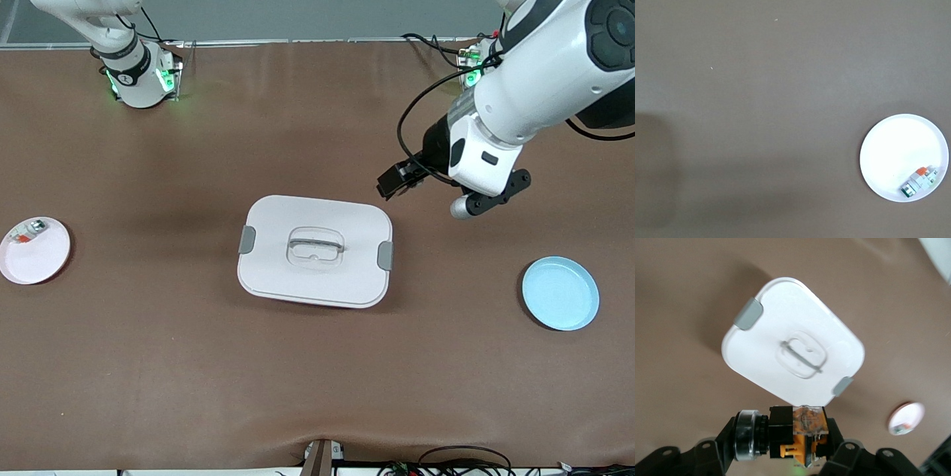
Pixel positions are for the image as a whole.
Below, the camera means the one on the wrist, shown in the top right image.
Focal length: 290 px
1. Looking at this photo, what's the depth of the spot at pixel (709, 78)? (in mm) No need to be exact. Number only.
637
2. Looking at this photo, what's the depth of the pink plate at (904, 159)? (in mm) No need to be exact. Number only.
594
3. Looking at this photo, what's the depth of the spot at pixel (675, 35)? (in mm) No need to be exact. Number only.
642
4. Looking at this photo, what's the depth of the spot at pixel (657, 203)? (in mm) No need to be exact. Number only.
655
5. Looking at this photo, what's the depth of the spot at pixel (949, 39)? (in mm) No need to be exact. Number only.
586
6. Looking at this photo, what's the depth of the spot at pixel (717, 201)? (in mm) No need to be exact. Number only.
641
7. What's the range from the camera to the spot at pixel (640, 128)? (in mm) No need to be exact. Number only.
654
8. What is the depth value of the spot at pixel (672, 62)? (in mm) No need to be exact. Number only.
644
